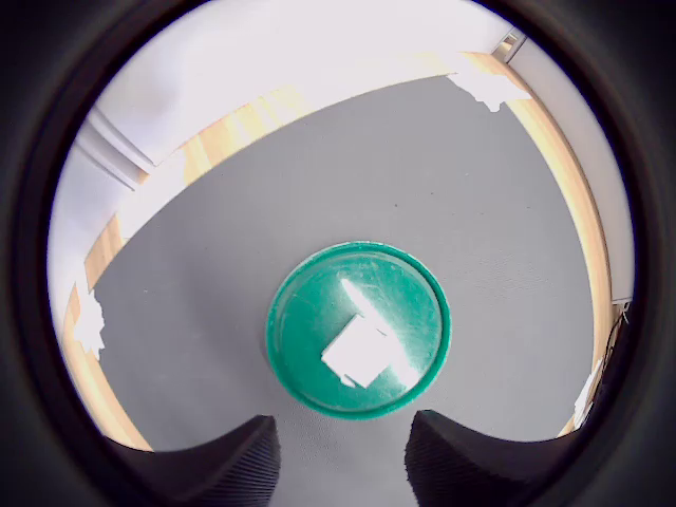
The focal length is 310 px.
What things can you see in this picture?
Green round dish or lid, small white object, grey surface, wooden edging, black gripper fingers
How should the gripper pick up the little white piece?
Grip it gently by opposite sides
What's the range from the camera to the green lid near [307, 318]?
13.2 cm
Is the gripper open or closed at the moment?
Open
